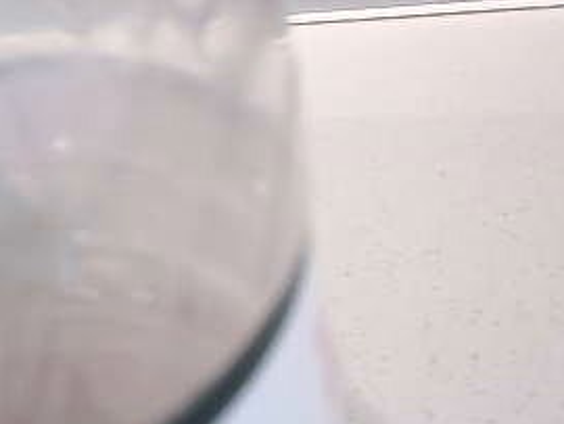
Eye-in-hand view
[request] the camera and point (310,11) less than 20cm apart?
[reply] No
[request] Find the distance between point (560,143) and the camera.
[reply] 34.7cm
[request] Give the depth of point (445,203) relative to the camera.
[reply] 31.8cm
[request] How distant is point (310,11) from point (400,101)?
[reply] 11.3cm
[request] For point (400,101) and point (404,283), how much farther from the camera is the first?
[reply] 11.6cm
